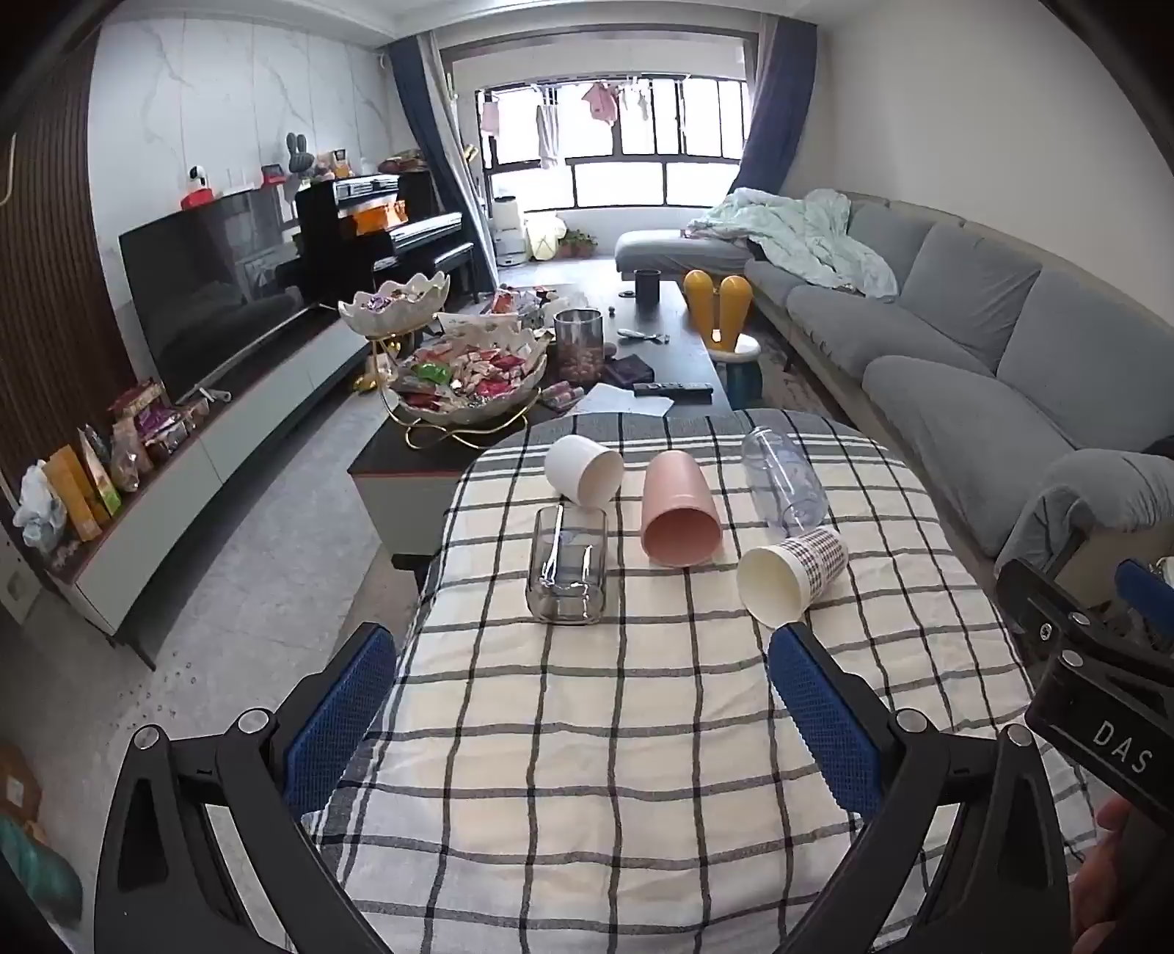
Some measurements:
To make the plaid paper cup located at [793, 573]'s bounding box enclose the white cup located at [584, 470] as well, do you extend it on the left or right side? left
If a divider is placed between the white cup located at [584, 470] and the plaid paper cup located at [793, 573], on which side of it in the image does the plaid paper cup located at [793, 573] end up, right or left? right
